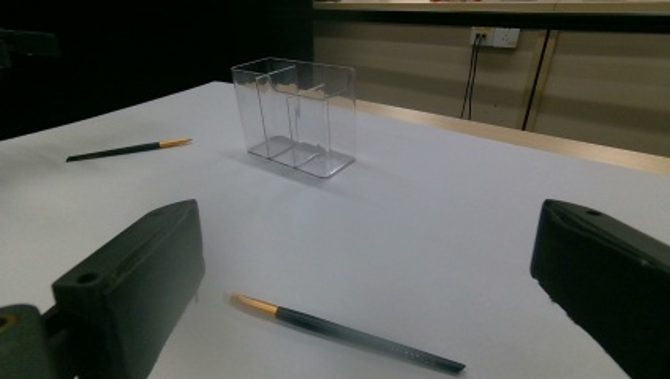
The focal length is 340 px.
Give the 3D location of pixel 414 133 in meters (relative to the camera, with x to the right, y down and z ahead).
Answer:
(0.103, -0.071, 0.441)

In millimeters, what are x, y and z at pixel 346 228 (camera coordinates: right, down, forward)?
(10, 33, 287)

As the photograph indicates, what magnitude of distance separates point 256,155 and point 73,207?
0.620 ft

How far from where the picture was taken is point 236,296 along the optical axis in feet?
0.744

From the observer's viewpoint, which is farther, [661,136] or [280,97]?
[661,136]

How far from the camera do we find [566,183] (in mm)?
326

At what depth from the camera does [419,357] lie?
184mm

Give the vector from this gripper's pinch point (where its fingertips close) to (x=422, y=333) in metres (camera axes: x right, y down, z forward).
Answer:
(0.043, 0.078, 0.087)

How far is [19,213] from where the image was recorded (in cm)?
32.6

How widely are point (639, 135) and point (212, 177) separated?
1.472 meters

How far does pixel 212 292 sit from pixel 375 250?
0.120 meters

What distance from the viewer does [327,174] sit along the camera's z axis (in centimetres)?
35.3

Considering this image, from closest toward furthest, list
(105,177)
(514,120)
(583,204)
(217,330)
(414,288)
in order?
1. (217,330)
2. (414,288)
3. (583,204)
4. (105,177)
5. (514,120)

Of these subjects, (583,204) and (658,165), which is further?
(658,165)

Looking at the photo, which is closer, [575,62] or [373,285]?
[373,285]

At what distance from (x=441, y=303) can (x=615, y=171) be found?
264 mm

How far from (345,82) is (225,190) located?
0.160m

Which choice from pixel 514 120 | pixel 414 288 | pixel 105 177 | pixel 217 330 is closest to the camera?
pixel 217 330

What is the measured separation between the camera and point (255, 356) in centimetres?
19.2

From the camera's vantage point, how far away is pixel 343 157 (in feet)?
1.198

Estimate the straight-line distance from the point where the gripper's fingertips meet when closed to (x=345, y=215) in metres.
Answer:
0.189

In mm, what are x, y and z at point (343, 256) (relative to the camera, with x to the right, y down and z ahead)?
(7, 51, 258)

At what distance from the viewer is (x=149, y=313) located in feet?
0.221

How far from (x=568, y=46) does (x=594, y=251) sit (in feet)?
4.855

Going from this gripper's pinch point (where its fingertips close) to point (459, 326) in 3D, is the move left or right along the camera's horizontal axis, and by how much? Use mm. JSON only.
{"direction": "right", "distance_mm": 65}

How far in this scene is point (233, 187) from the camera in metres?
0.352

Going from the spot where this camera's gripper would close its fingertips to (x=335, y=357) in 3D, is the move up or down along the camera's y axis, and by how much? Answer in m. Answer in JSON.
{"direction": "down", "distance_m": 0.087}
